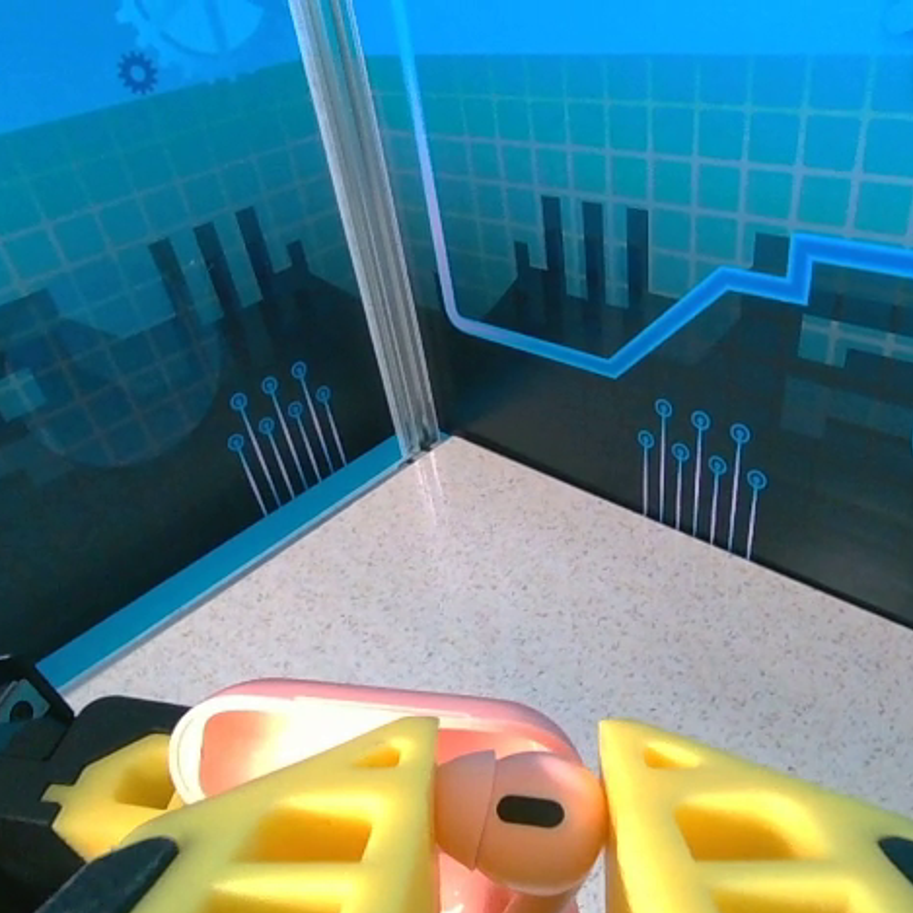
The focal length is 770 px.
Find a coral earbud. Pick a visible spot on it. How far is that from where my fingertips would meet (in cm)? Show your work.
Where the fingertips would meet: at (522, 758), depth ~ 9.3 cm
Coral earbud: at (522, 816), depth ~ 8.3 cm
Ahead = object depth - fingertip depth = 8.3 - 9.3 = -1.0 cm
Right of the fingertips ~ 0.0 cm
Down from the fingertips ~ 0.3 cm
Total distance = sqrt(ahead**2 + right**2 + down**2) = sqrt((-1.0)**2 + 0.0**2 + 0.3**2) = 1.0 cm
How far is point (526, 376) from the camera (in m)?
0.775
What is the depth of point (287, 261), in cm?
75.0
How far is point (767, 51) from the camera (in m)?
0.466
